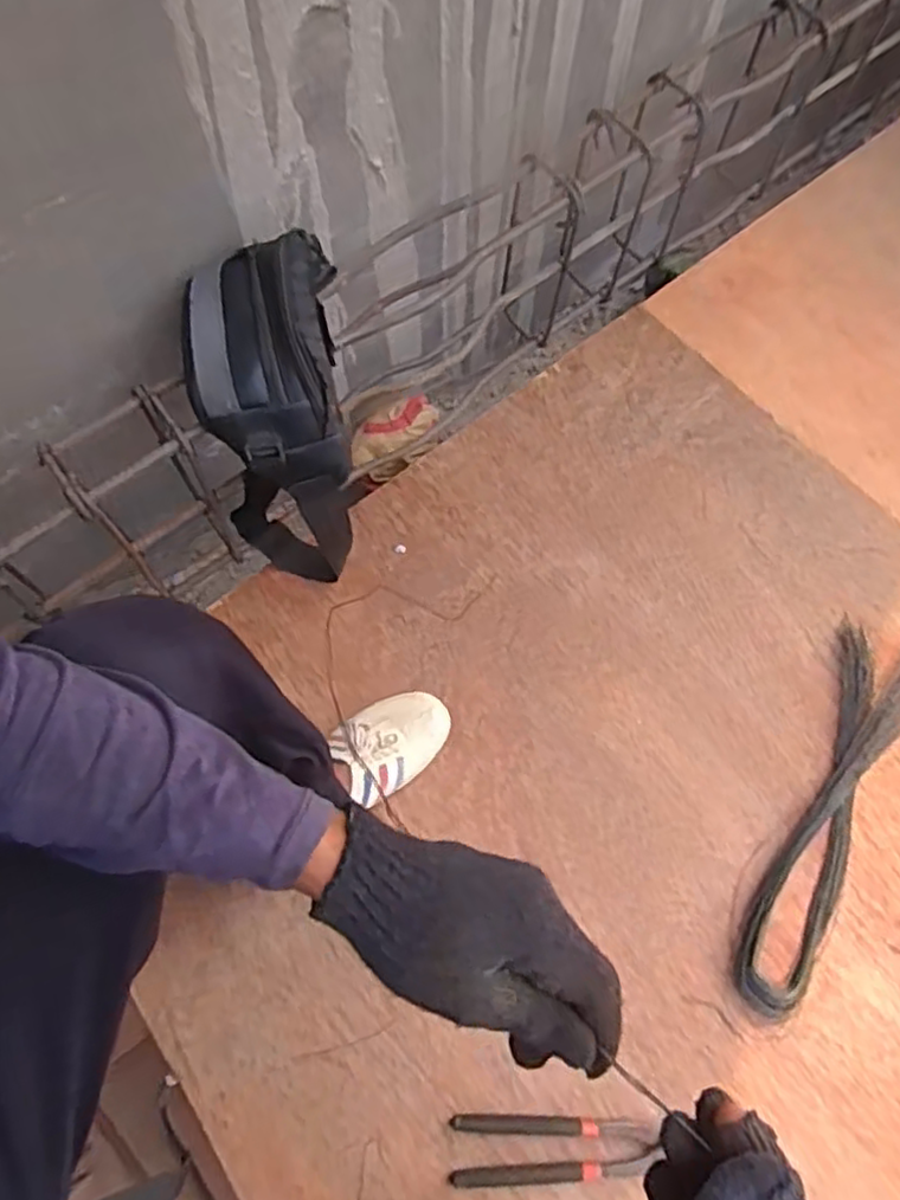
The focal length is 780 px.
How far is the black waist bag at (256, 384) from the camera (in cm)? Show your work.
Edge pixels: (292, 230), (321, 583)
Actual span ≈ 36.5 cm
Apparent span = √((321 - 292)² + (583 - 230)²) = 354 px
Distance = focal length × actual span / apparent span = 780 × 36.5 / 354 = 80.4 cm
